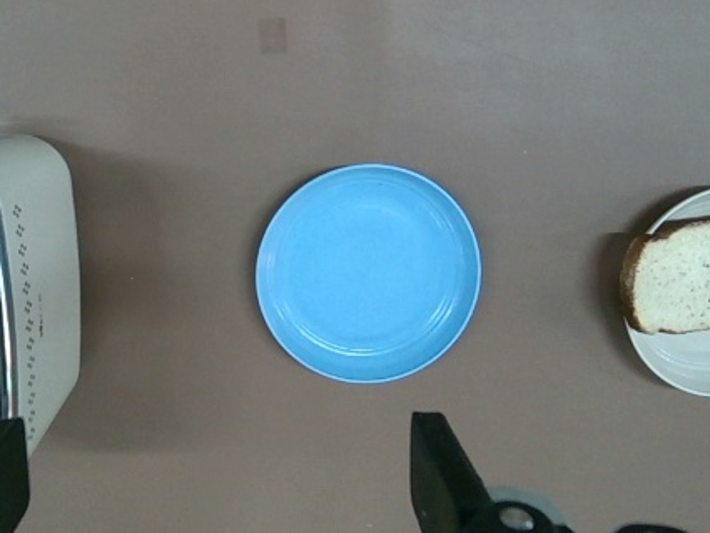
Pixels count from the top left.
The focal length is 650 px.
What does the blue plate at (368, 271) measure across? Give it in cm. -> roughly 19.9 centimeters
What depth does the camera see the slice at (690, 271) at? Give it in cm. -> roughly 56.3 centimeters
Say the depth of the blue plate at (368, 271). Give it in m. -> roughly 0.584 meters
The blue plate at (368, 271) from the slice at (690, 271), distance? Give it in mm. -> roughly 281 millimeters
